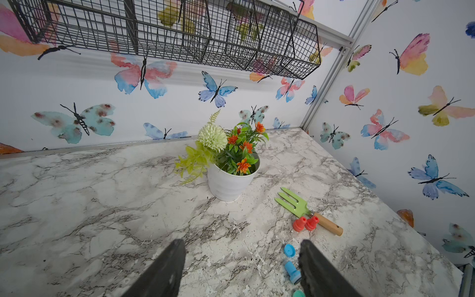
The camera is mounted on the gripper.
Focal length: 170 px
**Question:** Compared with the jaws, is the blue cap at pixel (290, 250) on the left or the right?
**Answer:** right

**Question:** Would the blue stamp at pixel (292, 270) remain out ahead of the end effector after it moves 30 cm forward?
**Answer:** No.

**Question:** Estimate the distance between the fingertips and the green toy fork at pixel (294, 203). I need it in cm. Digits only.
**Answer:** 43.8

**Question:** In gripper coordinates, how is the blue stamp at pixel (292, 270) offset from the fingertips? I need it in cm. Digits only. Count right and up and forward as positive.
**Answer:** (+11.1, -27.8, +14.5)

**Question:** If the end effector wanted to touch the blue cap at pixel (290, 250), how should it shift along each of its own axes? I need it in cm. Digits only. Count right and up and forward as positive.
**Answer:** (+11.7, -27.8, +18.6)

